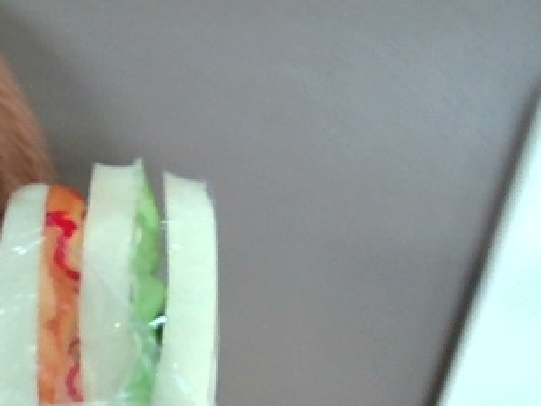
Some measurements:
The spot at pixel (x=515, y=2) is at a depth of 38.4 cm.
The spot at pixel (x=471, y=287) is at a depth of 40.1 cm.
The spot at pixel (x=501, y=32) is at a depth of 38.5 cm.
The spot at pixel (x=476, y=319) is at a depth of 40.0 cm.
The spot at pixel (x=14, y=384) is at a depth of 11.8 cm.
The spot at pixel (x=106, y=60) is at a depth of 36.5 cm.
